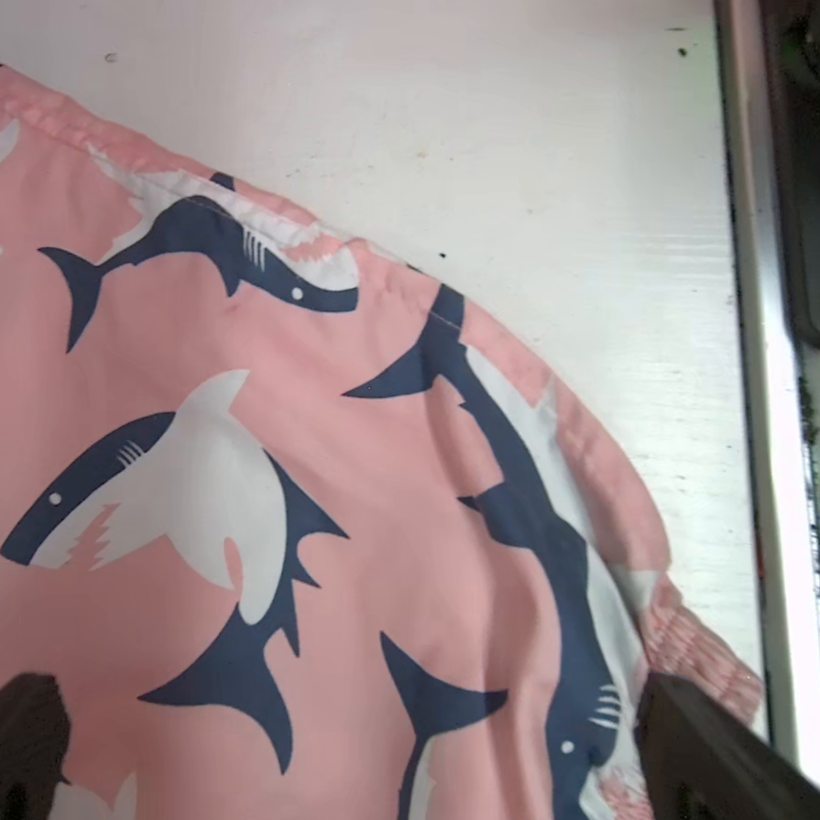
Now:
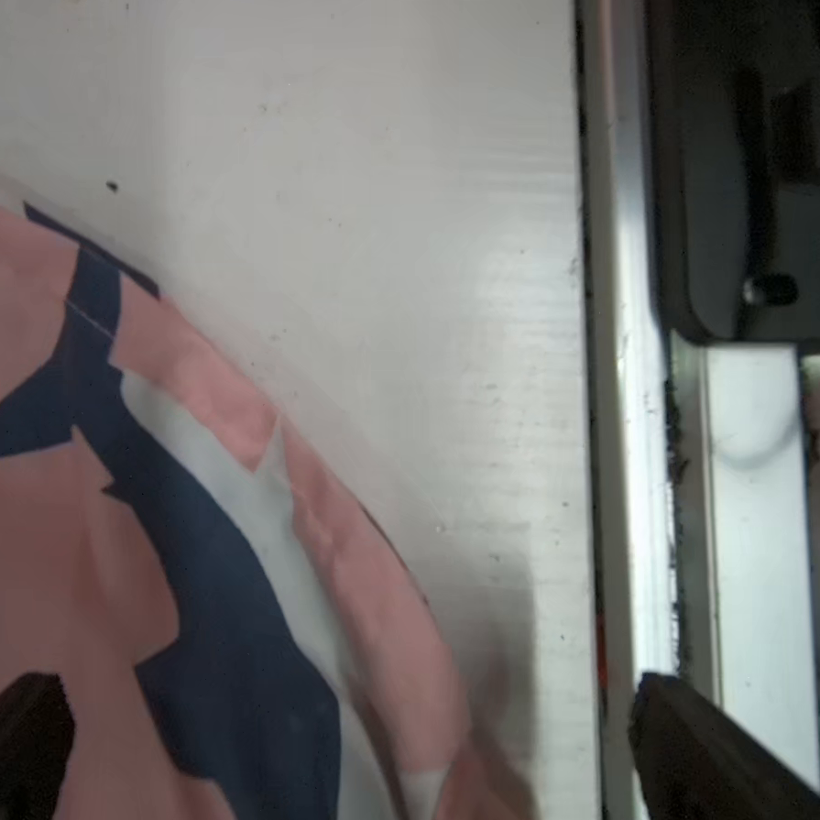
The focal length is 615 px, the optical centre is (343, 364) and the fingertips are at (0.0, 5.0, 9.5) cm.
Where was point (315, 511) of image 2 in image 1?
[572, 429]
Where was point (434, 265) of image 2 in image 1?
[637, 298]
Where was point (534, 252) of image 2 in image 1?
[702, 292]
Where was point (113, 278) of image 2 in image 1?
[460, 298]
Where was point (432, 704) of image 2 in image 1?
[648, 534]
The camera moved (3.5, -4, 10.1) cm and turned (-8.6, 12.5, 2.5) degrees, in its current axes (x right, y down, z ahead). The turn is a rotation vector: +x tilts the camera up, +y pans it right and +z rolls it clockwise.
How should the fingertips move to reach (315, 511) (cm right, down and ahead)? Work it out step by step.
In image 1: (572, 429)
Lens distortion: small
With the camera's turn undone = (572, 429) rotated by (8.6, -12.5, -2.5) degrees = (428, 328)
Shift in y = 328 - 511 = -183 px
Pixels from centre = 328 - 364 = -36 px
Depth = (focal length · move down - pixels from centre · move ahead) / shift = (615 · (-4) - (-36) · 10.1) / (-183) = (-2460 - (-363.6)) / (-183) = -2096.4 / (-183) = 11.5 cm
Right of the camera ≈ -0.5 cm
Down from the camera ≈ 2.6 cm
From the fingertips = (right, down, depth) - fingertips = (-0.5, 2.6, 11.5) - (0.0, 5.0, 9.5) = (-0.5, -2.4, 2.0) cm
If I closed now, would that point be between the fingertips? no
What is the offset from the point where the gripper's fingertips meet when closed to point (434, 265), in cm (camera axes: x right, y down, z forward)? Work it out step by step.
In image 1: (637, 298)
Lens distortion: small
With the camera's turn undone = (637, 298) rotated by (8.6, -12.5, -2.5) degrees = (486, 201)
Shift in y = 201 - 265 = -64 px
Pixels from centre = 201 - 364 = -163 px
Depth = (focal length · move down - pixels from centre · move ahead) / shift = (615 · (-4) - (-163) · 10.1) / (-64) = (-2460 - (-1646.3)) / (-64) = -813.7 / (-64) = 12.7 cm
Right of the camera = (x - centre x) · depth / focal length = (434 - 343) · 12.7 / 615 = 1.9 cm
Down from the camera = (y - centre y) · depth / focal length = (265 - 364) · 12.7 / 615 = -2.0 cm
From the fingertips = (right, down, depth) - fingertips = (1.9, -2.0, 12.7) - (0.0, 5.0, 9.5) = (1.9, -7.0, 3.2) cm
If I closed now, would that point be between the fingertips? no
